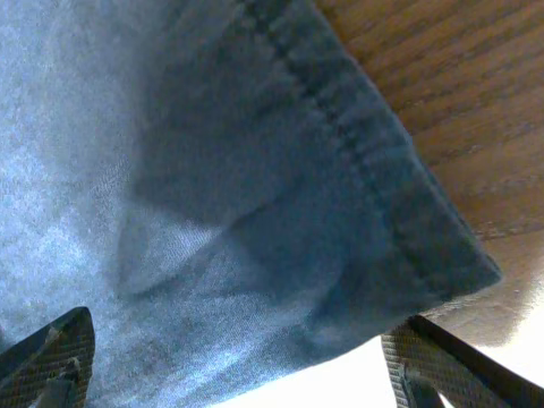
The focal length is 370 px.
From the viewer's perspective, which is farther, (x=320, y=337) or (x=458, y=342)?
(x=320, y=337)

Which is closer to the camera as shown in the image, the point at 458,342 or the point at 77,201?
the point at 458,342

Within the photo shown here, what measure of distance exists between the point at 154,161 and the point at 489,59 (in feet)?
0.262

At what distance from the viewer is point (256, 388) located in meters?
0.117

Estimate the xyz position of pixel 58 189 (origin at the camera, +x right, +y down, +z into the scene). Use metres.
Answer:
(-0.072, -0.005, 0.117)

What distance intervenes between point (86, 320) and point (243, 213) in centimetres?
4.8

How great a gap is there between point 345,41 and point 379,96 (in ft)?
0.044

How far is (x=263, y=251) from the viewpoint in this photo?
9.8 cm

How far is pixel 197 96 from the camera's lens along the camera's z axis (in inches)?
3.58

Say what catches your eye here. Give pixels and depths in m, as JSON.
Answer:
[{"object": "clothes", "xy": [162, 170], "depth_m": 0.100}]

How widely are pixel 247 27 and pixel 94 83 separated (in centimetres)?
4.8

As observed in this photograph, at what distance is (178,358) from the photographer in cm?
12.1

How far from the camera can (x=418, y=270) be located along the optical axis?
0.089m

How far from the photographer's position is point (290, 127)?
87 mm

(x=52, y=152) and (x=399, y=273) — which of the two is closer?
(x=399, y=273)

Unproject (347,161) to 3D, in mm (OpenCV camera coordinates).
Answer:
(17, -10, 85)

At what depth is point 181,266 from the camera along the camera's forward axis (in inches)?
4.26

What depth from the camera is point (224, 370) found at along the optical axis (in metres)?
0.117
